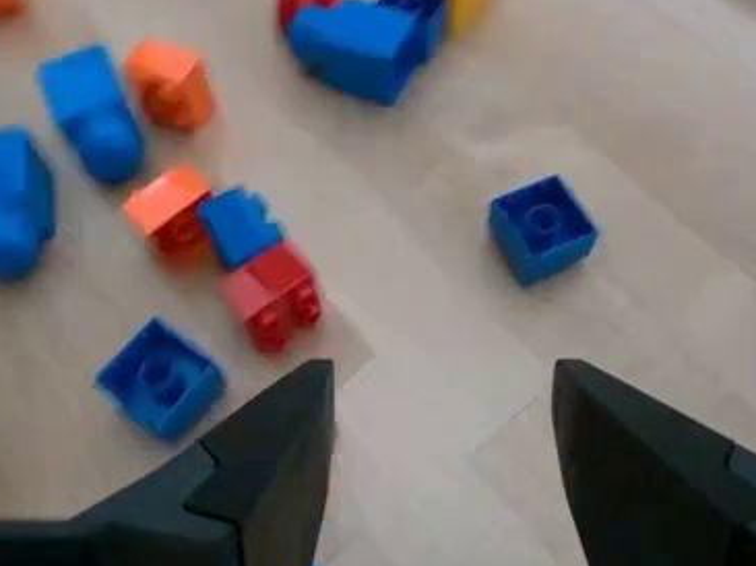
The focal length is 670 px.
Determine if the end effector, advanced 0.3 meters along its pointing direction, would still be short of the blue cube at [544, 232].
Answer:
no
Within 0.03 meters, is the end effector aimed at the blue cube at [544, 232]?
Answer:
no
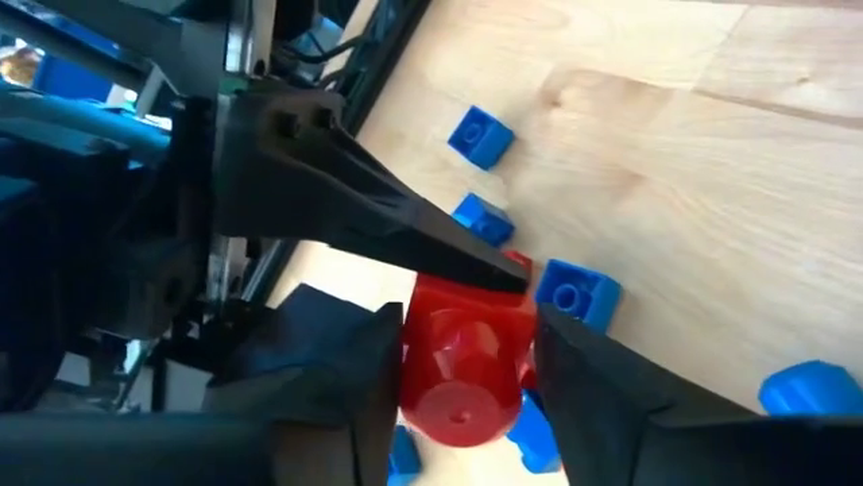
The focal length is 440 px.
Determine if the end effector, advanced 0.5 meters along its pointing direction, would still be short of the blue block at [480, 139].
Answer:
no
Within 0.02 meters, is the end effector aimed at the blue block at [480, 139]?
Answer:
no
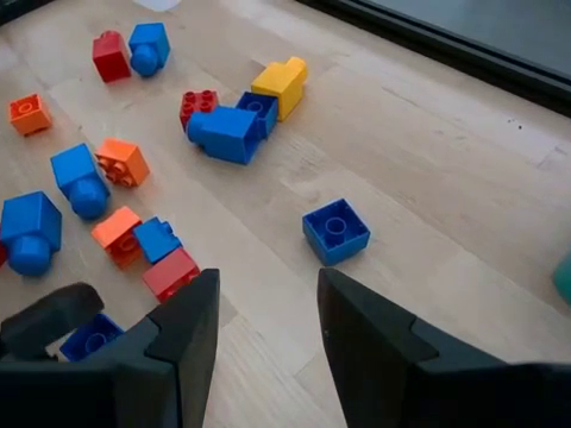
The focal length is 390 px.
Determine if the end effector, advanced 0.2 meters along its pointing direction, would still be short of the red block at [108, 49].
Answer:
yes
